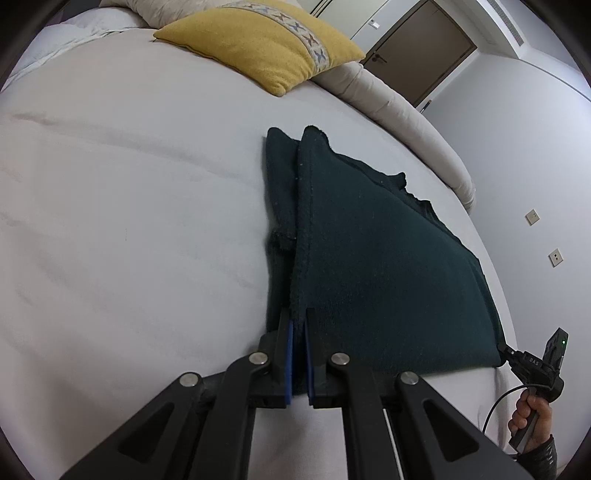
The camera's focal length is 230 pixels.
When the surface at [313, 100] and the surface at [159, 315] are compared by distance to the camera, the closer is the surface at [159, 315].
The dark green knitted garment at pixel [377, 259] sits 0.191 meters from the camera.
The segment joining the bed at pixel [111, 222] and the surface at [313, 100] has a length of 0.500 meters.
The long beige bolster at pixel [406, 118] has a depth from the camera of 0.622 meters.
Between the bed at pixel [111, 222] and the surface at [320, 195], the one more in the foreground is the bed at pixel [111, 222].
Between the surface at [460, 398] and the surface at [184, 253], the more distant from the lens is the surface at [460, 398].
